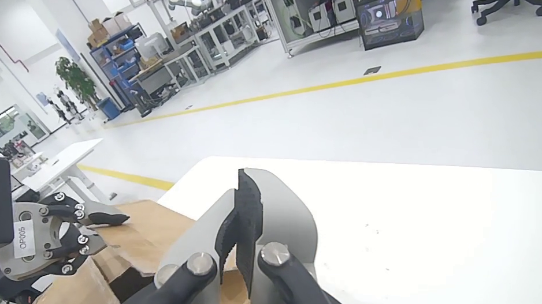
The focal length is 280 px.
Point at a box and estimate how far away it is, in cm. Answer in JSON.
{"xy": [392, 16], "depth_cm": 241.3}
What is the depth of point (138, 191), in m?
2.656
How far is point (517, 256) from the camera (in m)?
0.294
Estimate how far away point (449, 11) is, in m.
2.531
